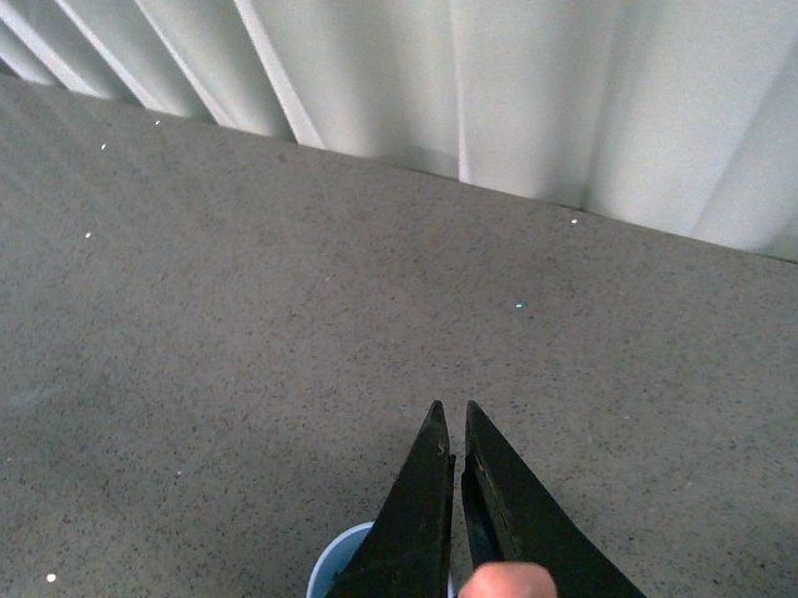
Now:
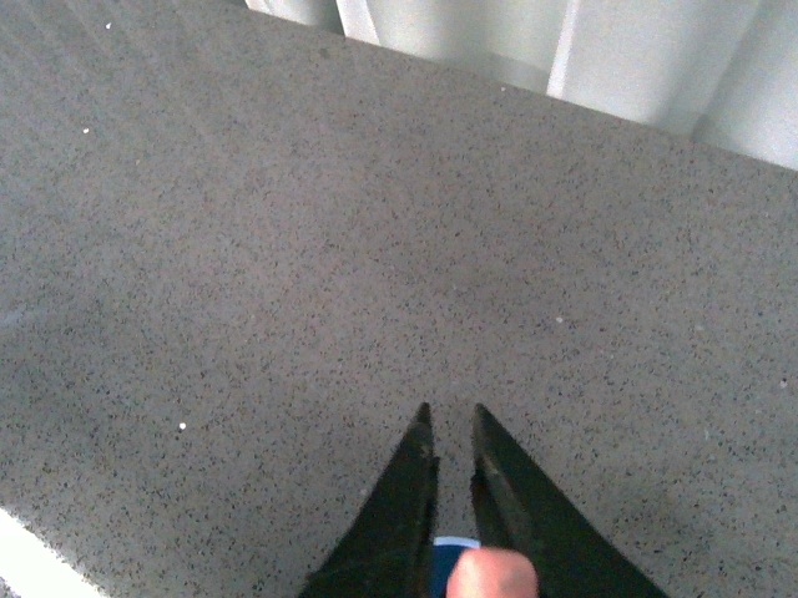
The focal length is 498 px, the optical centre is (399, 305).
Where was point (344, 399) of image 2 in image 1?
[309, 438]
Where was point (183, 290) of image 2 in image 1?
[175, 362]
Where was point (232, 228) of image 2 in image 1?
[213, 307]
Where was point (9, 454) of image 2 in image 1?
[33, 510]
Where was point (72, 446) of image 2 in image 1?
[88, 498]
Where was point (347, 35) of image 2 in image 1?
[299, 143]
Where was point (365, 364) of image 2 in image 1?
[325, 408]
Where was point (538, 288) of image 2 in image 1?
[457, 336]
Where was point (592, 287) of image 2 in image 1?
[498, 331]
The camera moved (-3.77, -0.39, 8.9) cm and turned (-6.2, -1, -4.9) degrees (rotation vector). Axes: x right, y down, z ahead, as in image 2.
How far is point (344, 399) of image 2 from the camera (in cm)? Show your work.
Match in image 1: (309, 438)
Lens distortion: small
With the camera's turn undone = (309, 438) rotated by (6.2, 1, 4.9) degrees = (311, 374)
Parallax in x = 311 − 344 = -33 px
Pixels from centre = 311 − 399 = -88 px
Depth = (focal length × move right − pixels from centre × move ahead) / parallax = (498 × (-3.77) − (-88) × 8.9) / (-33) = (-1877.46 − (-783.2)) / (-33) = -1094.26 / (-33) = 33.2 cm
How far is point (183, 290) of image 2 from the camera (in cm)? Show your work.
Match in image 1: (175, 362)
Lens distortion: small
With the camera's turn undone = (175, 362) rotated by (6.2, 1, 4.9) degrees = (185, 289)
Parallax in x = 185 − 183 = 2 px, too small to triangulate
Depth by eye ≈ 38.6 cm
